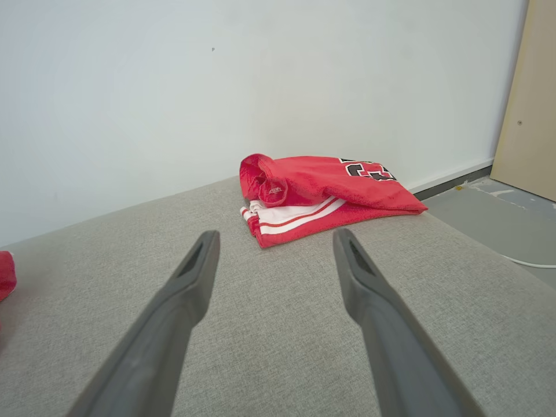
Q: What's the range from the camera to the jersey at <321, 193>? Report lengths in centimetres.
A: About 31.1 cm.
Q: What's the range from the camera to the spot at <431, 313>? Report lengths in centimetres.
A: About 21.5 cm.
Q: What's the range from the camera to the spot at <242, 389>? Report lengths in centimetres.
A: About 18.5 cm.
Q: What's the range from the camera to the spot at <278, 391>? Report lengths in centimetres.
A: About 18.1 cm.
